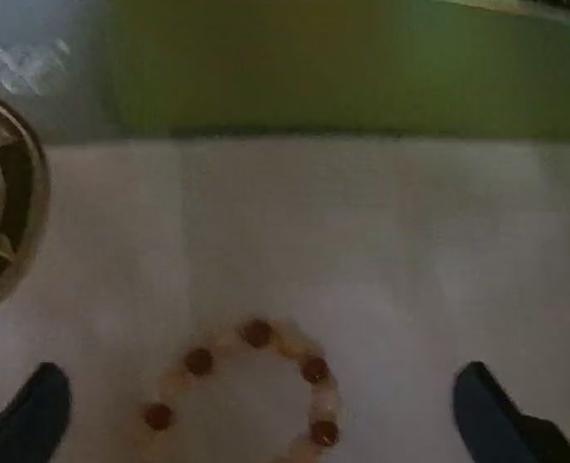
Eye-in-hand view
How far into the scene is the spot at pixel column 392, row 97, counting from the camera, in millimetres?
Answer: About 158 mm.
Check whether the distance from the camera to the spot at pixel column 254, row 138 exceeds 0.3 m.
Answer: No.
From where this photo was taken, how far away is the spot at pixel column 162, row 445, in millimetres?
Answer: About 131 mm.
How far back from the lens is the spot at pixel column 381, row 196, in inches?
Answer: About 6.8 in.
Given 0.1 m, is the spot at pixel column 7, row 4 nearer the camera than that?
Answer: No.
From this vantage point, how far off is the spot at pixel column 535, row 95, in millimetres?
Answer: About 163 mm.
